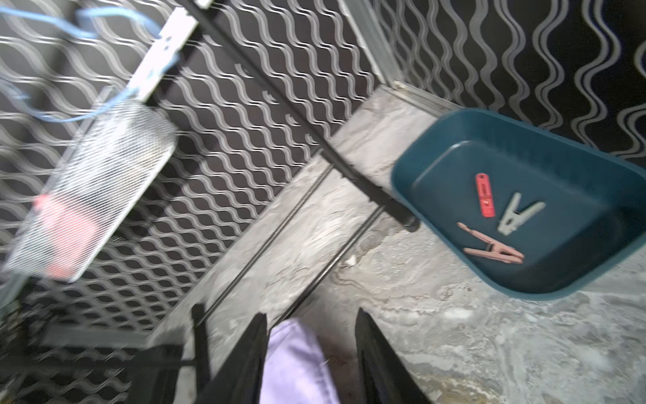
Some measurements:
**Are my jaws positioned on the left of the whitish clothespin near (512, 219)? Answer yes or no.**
Yes

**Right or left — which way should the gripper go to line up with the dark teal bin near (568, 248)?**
Right

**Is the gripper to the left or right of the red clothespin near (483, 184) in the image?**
Left

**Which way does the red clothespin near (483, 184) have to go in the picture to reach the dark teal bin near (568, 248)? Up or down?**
Down

